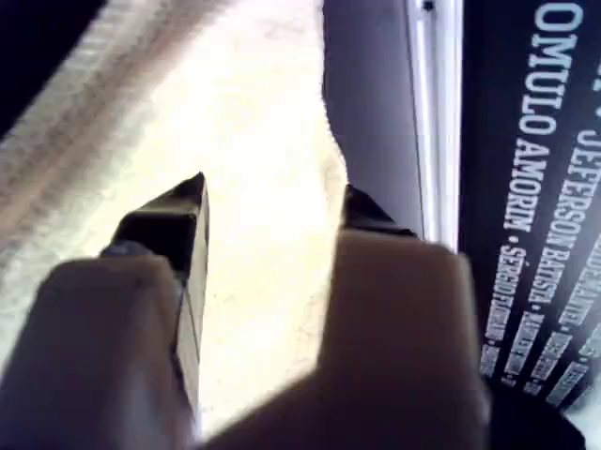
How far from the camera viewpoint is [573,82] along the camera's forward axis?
34.5 centimetres

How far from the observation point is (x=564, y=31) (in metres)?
0.315

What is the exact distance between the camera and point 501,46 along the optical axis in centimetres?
33.9

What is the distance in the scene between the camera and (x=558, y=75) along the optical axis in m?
0.344

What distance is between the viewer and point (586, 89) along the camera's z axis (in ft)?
1.136

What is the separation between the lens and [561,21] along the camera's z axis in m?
0.309

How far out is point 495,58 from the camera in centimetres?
34.9

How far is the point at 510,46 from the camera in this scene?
33.7 cm

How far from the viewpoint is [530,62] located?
34.3cm
